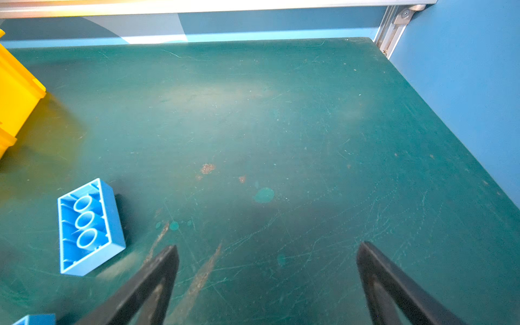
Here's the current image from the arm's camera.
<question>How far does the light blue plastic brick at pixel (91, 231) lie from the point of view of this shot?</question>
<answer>Roughly 5.6 in from the viewpoint.</answer>
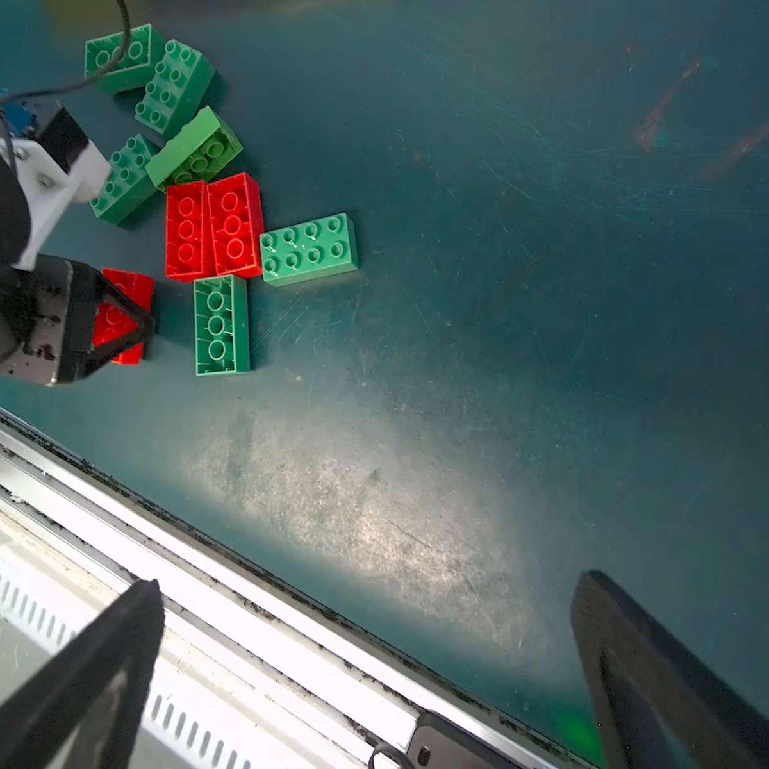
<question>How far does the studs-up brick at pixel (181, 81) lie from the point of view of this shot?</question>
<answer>Roughly 12.6 in from the viewpoint.</answer>
